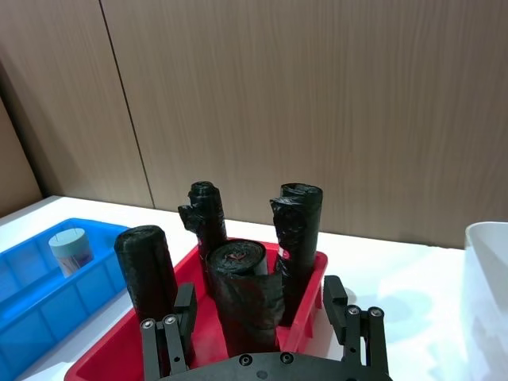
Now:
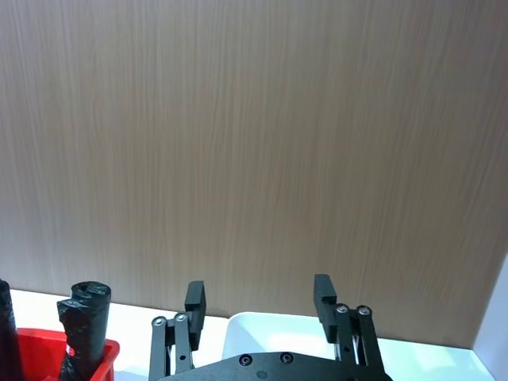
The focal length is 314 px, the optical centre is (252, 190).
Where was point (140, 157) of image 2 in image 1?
[322, 59]
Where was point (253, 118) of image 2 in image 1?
out of view
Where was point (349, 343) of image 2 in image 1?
on the gripper
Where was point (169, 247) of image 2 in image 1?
[356, 163]
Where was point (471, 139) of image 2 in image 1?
out of view
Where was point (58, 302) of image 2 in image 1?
[271, 201]
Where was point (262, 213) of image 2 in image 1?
[489, 105]
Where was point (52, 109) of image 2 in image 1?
[228, 24]
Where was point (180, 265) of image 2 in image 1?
[369, 184]
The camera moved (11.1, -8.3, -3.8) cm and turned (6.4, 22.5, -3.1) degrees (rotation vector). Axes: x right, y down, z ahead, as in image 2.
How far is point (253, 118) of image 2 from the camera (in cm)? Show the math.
In image 1: out of view, so can't triangulate
Estimated depth ≈ 47.2 cm
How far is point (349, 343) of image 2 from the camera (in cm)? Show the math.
In image 1: it moves with the camera, so can't triangulate
Estimated depth ≈ 12.3 cm
